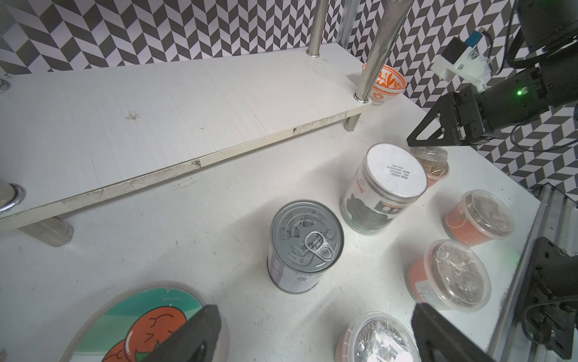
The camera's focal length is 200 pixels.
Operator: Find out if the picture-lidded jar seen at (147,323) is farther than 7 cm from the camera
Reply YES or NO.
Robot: YES.
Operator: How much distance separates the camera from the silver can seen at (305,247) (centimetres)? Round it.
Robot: Around 19 cm.
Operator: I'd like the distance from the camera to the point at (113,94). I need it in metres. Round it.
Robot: The point at (113,94) sits about 0.26 m away.
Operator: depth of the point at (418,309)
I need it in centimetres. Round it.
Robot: Looks like 9 cm.
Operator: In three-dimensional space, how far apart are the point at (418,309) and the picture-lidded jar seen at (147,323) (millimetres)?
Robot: It comes to 164 mm.
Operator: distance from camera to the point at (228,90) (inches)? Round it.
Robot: 12 in, roughly.
